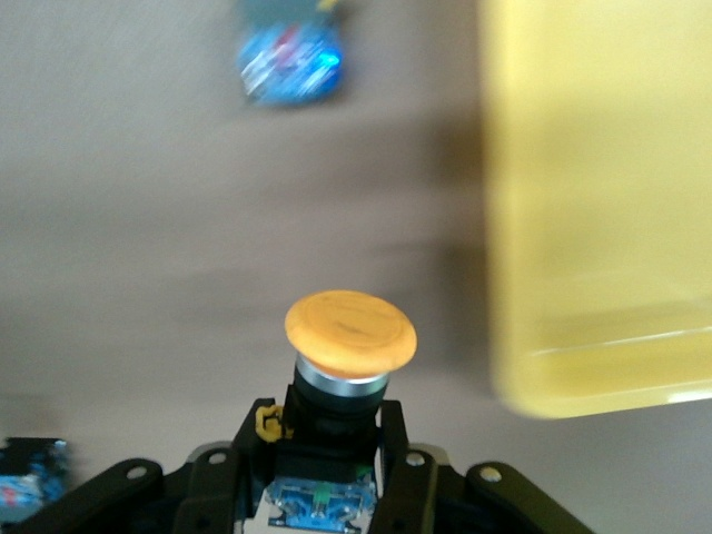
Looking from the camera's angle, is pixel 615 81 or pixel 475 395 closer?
pixel 615 81

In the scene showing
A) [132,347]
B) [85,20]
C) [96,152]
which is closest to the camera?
[85,20]

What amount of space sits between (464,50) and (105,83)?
0.157m

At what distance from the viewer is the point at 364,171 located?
0.675 feet

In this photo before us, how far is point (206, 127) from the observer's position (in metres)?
0.196

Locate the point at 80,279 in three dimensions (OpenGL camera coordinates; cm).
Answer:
(-14.6, -0.6, -22.5)

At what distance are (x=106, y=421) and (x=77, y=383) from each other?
0.031 metres

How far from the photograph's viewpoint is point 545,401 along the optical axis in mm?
228

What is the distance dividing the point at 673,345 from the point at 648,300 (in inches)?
1.27

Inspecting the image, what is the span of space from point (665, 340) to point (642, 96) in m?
0.139

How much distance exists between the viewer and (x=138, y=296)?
230 mm

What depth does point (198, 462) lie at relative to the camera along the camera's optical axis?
0.115 m

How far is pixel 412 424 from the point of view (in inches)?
10.71

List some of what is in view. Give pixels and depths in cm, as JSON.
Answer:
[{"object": "yellow button", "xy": [350, 334], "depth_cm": 12.5}]

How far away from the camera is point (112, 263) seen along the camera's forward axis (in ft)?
0.727

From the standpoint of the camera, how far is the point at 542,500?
0.326ft

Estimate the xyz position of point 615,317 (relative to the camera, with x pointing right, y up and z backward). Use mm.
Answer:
(146, -28, -242)

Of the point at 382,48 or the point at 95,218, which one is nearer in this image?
the point at 382,48
